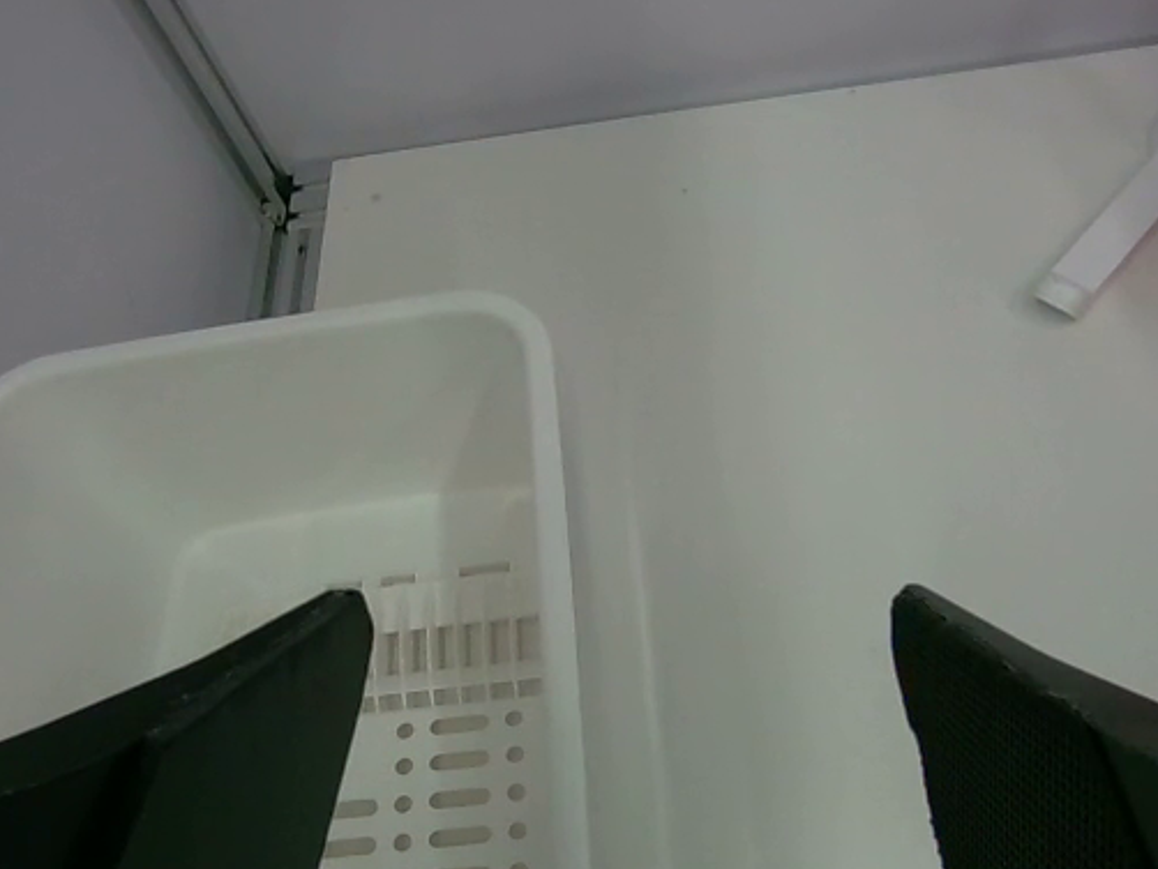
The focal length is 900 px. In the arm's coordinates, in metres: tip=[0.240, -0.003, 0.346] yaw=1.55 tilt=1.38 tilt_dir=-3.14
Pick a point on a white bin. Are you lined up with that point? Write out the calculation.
White bin: pixel (146, 499)
Spot straight below the gripper: (711, 867)
Gap right in the image ≈ -0.296 m
Gap up in the image ≈ 0.180 m
Image right, in the arm's axes = (cos(yaw), sin(yaw)) = (cos(1.55), sin(1.55)) = (0.021, 1.000)
Image up, in the arm's axes = (-sin(yaw), cos(yaw)) = (-1.000, 0.021)
Move = gap right × image right + gap up × image up = -0.296 × (0.021, 1.000) + 0.180 × (-1.000, 0.021) = (-0.186, -0.292) m
New position = tip + move = (0.240, -0.003) + (-0.186, -0.292) = (0.054, -0.295) m
Distance to move = √((-0.186)² + (-0.292)²) = 0.346 m
Lined up (within 0.02 m)? 0.346 ≥ 0.02, so no
